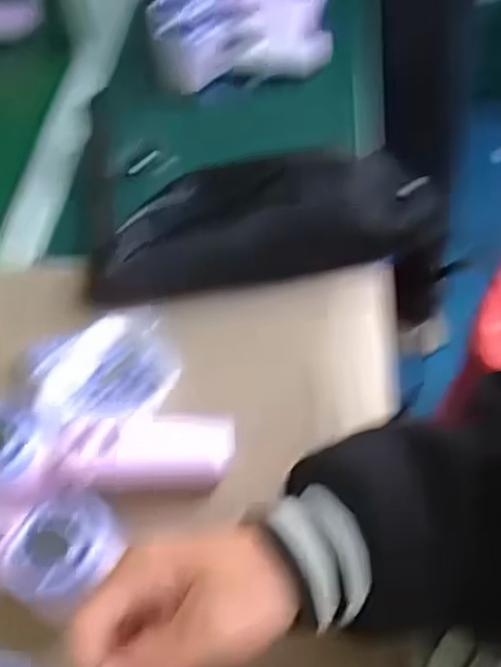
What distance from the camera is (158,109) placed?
2.863 ft

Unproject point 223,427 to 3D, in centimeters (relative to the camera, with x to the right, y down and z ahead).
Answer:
(-1.8, 6.4, 48.3)

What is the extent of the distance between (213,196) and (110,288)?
11.3 cm

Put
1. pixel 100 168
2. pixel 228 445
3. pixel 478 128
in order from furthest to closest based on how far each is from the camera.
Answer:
pixel 478 128, pixel 100 168, pixel 228 445

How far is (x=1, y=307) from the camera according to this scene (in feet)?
1.87

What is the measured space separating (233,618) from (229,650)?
13 mm

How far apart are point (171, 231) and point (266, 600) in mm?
370

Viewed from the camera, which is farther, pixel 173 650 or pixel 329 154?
pixel 329 154

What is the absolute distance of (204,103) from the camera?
86.2 cm

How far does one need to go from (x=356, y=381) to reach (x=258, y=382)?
100mm

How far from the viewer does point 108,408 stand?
50.3 cm

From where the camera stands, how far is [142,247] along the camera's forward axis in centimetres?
61.3

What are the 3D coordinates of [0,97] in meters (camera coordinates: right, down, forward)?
(-0.321, -0.298, 0.970)

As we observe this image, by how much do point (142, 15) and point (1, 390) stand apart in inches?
18.67

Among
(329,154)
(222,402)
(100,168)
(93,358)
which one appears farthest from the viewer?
(100,168)

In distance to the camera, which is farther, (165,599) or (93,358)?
(93,358)

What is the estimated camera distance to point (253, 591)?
1.021ft

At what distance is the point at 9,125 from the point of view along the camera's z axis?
101.2cm

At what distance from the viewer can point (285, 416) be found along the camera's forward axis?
70.6 centimetres

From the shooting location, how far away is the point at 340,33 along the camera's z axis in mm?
1070

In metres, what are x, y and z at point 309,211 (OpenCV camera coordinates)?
(0.049, -0.099, 0.615)

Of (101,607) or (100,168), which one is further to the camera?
(100,168)

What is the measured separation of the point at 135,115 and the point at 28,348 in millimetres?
387
